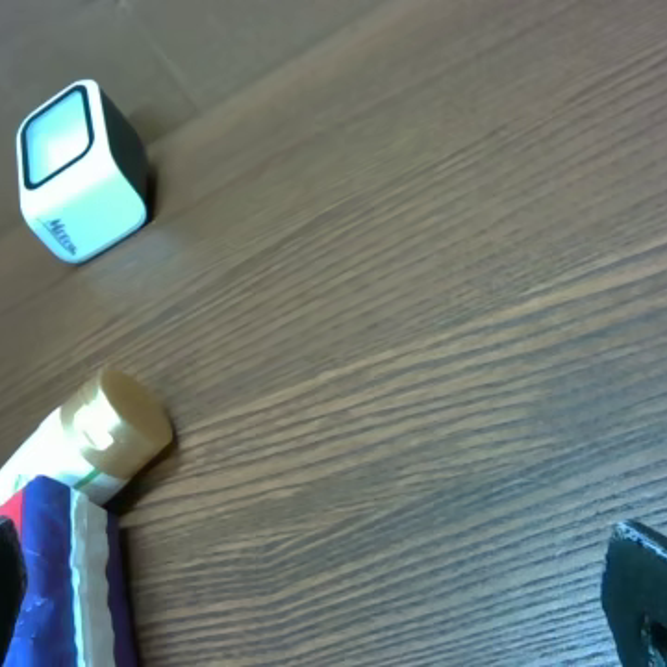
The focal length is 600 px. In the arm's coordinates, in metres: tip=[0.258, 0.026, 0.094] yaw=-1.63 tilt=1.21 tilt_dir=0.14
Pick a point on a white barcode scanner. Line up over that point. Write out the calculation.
White barcode scanner: pixel (78, 145)
Spot straight below the gripper: below the image
Gap right in the image ≈ -0.232 m
Gap up in the image ≈ 0.378 m
Image right, in the arm's axes = (cos(yaw), sin(yaw)) = (cos(-1.63), sin(-1.63)) = (-0.059, -0.998)
Image up, in the arm's axes = (-sin(yaw), cos(yaw)) = (0.998, -0.059)
Move = gap right × image right + gap up × image up = -0.232 × (-0.059, -0.998) + 0.378 × (0.998, -0.059) = (0.391, 0.209) m
Goal = tip + move = (0.258, 0.026) + (0.391, 0.209) = (0.649, 0.235) m
Length of the move = √(0.391² + 0.209²) = 0.443 m
Lined up already (within 0.02 m)? 0.443 ≥ 0.02, so no
